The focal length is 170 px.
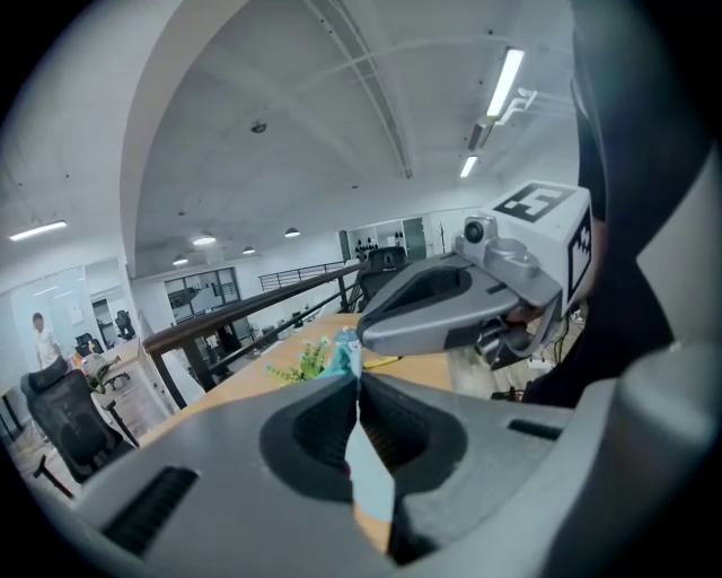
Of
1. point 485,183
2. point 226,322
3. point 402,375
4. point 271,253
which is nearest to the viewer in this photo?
point 402,375

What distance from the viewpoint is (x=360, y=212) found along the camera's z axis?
5.45 metres

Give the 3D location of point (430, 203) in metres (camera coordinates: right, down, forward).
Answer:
(2.347, -2.826, 5.079)

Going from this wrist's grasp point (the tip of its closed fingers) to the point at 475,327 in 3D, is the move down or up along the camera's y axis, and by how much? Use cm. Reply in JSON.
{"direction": "up", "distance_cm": 2.9}

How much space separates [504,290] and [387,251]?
3.915 feet

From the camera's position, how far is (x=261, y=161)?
2748 millimetres

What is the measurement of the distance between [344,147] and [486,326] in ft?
14.11

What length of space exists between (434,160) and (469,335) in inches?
224.55

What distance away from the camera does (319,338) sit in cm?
87.2

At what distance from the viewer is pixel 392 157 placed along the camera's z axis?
378.2 centimetres

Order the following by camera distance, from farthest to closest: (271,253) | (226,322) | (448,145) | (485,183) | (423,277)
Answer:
1. (271,253)
2. (485,183)
3. (448,145)
4. (226,322)
5. (423,277)

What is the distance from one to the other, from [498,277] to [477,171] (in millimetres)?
6632

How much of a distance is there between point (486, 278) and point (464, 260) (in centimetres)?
3.6

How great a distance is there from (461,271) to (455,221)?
6.37m

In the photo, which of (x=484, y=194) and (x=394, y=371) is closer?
(x=394, y=371)

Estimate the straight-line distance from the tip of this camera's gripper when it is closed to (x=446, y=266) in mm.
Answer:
107

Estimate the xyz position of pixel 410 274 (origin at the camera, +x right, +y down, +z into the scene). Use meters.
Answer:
(0.047, -0.013, 0.155)

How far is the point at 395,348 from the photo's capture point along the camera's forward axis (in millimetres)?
108

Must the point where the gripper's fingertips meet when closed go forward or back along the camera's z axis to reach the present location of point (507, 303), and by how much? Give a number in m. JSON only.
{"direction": "back", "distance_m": 0.025}

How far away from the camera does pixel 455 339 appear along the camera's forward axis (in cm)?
9.8

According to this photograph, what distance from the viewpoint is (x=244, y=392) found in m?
0.49

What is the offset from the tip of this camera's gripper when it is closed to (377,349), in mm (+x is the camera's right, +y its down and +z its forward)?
(4, -12, 1)

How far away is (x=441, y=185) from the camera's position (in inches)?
188.04

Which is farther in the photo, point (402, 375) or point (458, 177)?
point (458, 177)

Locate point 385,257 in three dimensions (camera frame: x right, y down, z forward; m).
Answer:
(0.194, -0.233, 1.266)

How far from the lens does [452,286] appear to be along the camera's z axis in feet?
0.48
